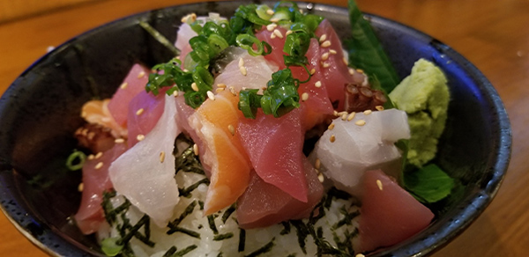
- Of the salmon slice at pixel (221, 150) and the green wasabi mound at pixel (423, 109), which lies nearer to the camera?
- The salmon slice.
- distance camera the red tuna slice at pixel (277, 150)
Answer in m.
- 0.194 m.
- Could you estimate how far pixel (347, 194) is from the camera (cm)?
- 22.2 cm.
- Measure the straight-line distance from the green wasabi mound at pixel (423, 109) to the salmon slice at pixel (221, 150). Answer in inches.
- 3.3 in.
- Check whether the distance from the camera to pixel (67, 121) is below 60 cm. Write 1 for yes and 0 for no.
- 1
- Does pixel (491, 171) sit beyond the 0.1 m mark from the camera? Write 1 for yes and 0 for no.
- 1
